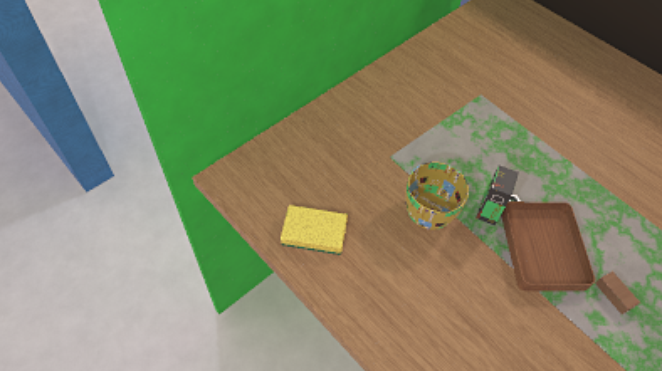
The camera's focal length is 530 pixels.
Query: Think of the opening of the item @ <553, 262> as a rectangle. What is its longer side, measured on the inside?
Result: 14.7 cm
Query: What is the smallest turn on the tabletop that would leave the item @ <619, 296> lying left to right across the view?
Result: 62°
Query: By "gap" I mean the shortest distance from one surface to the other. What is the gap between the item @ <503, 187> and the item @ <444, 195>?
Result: 3.0 cm
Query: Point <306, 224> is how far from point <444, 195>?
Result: 24.8 cm
